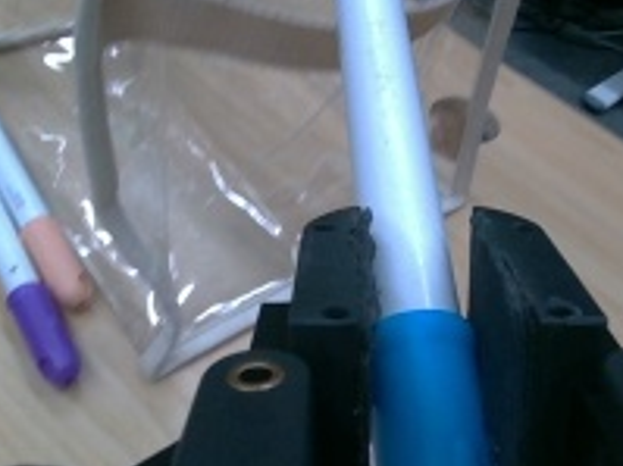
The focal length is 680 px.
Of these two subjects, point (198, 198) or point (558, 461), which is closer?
point (558, 461)

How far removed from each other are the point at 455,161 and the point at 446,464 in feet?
1.141

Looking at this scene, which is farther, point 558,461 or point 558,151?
point 558,151

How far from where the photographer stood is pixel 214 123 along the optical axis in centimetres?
40.4

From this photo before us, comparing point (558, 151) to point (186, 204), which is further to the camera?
point (558, 151)

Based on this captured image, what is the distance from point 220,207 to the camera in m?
0.360

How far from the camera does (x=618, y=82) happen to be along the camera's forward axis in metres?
1.752

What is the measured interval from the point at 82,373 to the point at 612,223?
308 mm

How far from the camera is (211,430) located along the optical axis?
60 mm

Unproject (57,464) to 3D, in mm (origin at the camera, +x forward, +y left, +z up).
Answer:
(261, 93, -86)

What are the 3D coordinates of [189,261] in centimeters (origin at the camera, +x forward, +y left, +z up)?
(33.4, 5.8, -1.3)

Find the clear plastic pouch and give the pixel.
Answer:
[214,73]

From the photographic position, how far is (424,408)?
0.274 feet

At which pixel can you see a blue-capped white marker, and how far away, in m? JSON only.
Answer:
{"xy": [389, 154], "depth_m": 0.115}

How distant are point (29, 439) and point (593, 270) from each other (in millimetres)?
293

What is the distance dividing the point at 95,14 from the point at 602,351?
155 millimetres

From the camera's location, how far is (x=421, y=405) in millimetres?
84

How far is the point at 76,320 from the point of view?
0.303m

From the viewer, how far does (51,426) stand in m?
0.270
